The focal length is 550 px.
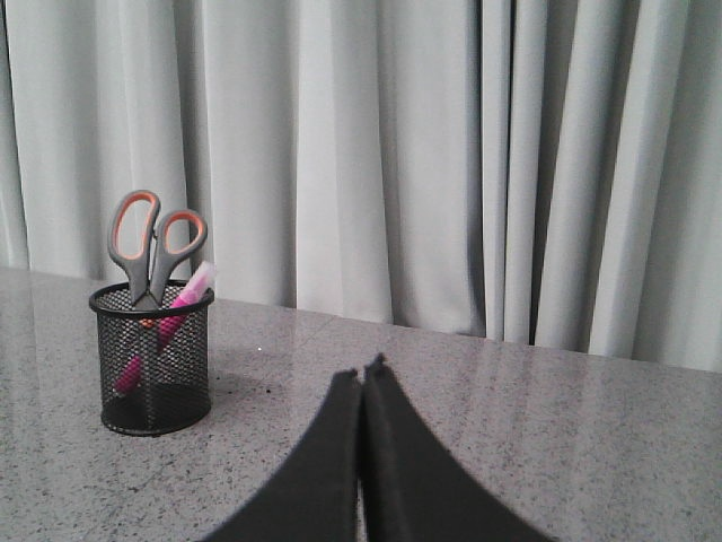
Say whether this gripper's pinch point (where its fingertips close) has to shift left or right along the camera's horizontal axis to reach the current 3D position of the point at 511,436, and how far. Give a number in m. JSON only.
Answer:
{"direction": "right", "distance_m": 0.114}

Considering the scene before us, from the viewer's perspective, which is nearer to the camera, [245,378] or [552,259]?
[245,378]

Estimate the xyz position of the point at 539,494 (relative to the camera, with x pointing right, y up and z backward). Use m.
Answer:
(0.115, -0.154, -0.367)

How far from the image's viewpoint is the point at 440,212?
0.681 meters

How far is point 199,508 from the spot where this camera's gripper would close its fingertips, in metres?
0.263

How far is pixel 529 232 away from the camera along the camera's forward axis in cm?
64.2

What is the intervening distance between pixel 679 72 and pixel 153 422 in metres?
0.599

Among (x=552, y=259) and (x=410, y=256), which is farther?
(x=410, y=256)

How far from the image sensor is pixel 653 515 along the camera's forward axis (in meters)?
0.350

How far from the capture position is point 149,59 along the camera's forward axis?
0.691 m

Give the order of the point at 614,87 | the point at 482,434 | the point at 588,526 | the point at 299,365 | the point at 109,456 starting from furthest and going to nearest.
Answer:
the point at 614,87 → the point at 299,365 → the point at 482,434 → the point at 109,456 → the point at 588,526

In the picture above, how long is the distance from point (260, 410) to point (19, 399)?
0.191 m

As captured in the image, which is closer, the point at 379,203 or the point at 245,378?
the point at 245,378

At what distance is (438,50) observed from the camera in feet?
2.088

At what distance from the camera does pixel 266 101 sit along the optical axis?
69.1 centimetres

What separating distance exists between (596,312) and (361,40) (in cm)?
41.0

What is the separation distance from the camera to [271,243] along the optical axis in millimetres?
730

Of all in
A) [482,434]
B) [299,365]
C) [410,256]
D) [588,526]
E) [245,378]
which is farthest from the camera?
[410,256]

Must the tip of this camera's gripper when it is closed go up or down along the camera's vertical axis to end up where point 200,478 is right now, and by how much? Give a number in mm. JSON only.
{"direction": "down", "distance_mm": 110}

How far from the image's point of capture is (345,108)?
641 mm

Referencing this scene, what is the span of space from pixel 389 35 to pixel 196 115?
275 millimetres

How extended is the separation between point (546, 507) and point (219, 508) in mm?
203

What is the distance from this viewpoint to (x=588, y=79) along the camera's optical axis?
0.591 m

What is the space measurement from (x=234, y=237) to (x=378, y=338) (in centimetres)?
24.0

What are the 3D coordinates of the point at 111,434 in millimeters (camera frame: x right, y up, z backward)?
(-186, -128, -408)

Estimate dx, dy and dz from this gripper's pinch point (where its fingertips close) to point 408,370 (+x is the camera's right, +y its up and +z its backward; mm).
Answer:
(43, -80, -435)

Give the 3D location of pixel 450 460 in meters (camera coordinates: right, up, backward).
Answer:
(0.012, -0.028, -0.078)
